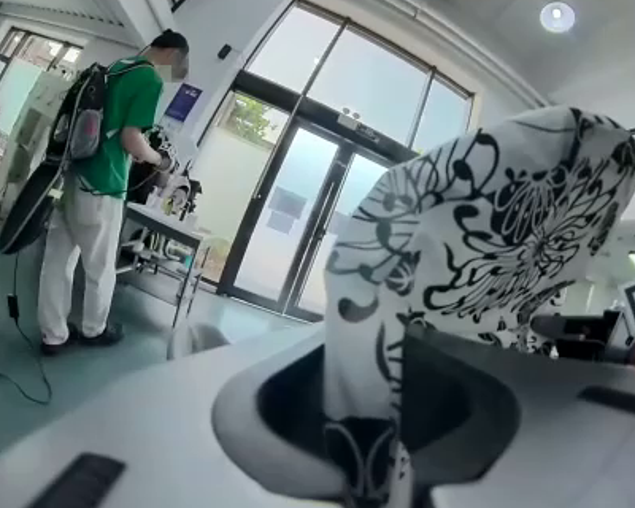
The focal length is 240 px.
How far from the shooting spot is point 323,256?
3.026 meters

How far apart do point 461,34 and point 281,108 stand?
295.4 cm

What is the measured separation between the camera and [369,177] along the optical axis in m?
3.007

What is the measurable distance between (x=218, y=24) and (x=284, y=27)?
100.0 cm

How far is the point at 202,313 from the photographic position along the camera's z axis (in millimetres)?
2270

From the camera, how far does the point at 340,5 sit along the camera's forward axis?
2409 mm

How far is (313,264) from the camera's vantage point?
3.017m

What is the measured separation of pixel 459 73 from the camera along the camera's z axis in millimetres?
2771

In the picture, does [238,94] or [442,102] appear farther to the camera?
[442,102]

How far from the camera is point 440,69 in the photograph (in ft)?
9.393

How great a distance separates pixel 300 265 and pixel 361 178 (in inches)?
53.60

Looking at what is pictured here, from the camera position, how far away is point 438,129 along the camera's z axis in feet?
10.149

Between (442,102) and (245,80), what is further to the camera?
(442,102)

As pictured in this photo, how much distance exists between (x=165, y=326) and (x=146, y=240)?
2.984ft

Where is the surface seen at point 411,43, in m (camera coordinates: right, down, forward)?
(1.364, -3.225, 2.626)

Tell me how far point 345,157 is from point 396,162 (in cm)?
73.3

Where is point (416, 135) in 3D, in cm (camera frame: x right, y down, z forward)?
(143.1, -171.7, 302.5)

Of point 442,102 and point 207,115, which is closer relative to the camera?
point 207,115

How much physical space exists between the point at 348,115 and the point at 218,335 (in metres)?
2.997

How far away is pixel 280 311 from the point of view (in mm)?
3025

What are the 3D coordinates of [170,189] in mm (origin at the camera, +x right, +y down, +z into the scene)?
(-1449, -568, 2177)
